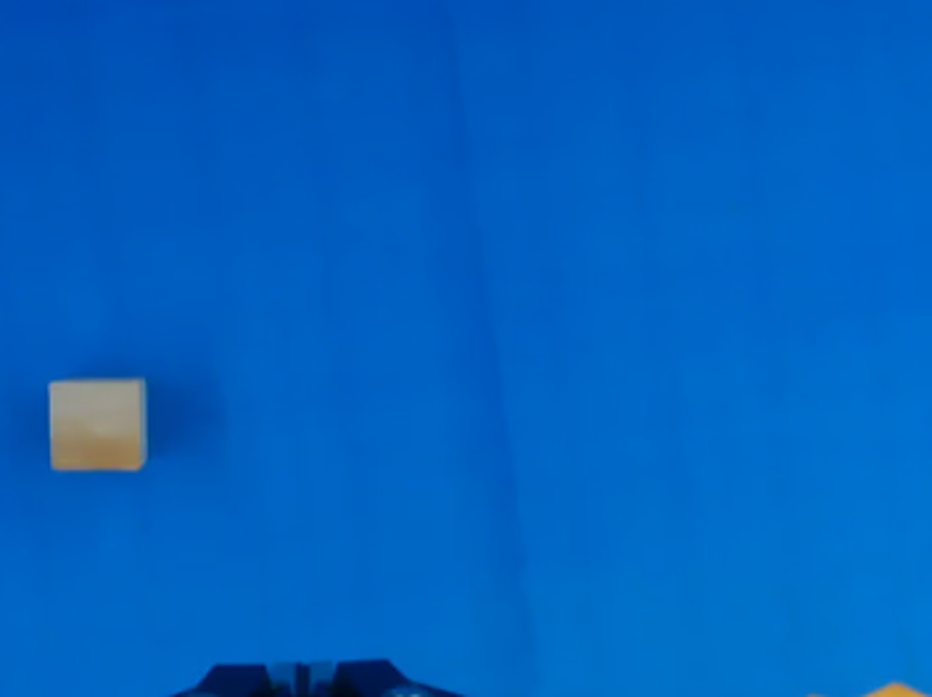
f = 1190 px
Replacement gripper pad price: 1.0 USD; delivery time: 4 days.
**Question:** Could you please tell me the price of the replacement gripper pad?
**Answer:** The replacement gripper pad costs 1.0 USD.

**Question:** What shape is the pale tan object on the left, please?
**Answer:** It is shaped like a cube.

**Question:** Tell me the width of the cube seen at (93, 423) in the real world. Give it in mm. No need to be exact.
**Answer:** roughly 33 millimeters

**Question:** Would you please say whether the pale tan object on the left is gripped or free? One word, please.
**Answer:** Free

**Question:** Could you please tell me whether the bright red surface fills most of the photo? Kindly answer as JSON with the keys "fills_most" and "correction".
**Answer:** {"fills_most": true, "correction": "The surface is blue, not bright red."}

